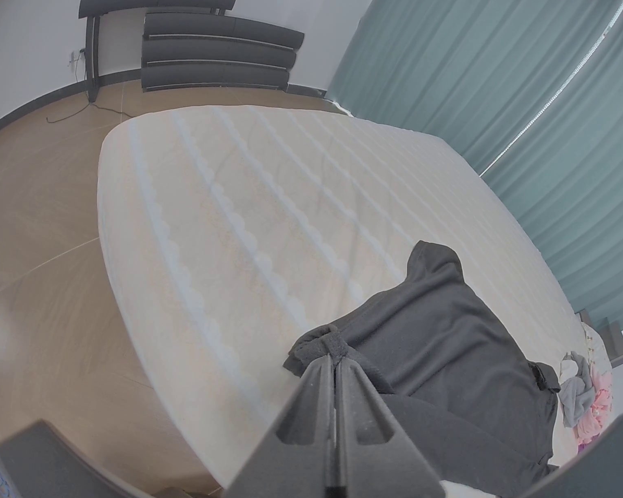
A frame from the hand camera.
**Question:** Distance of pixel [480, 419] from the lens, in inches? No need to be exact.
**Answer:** That's 7 in.

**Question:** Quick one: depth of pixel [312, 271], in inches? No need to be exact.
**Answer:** 9 in.

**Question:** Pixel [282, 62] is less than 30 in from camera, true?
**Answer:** No.

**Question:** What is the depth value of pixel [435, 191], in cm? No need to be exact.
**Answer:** I'd say 49 cm.

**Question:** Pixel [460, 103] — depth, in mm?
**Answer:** 1067 mm or so.

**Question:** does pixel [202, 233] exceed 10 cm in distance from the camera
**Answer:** Yes.

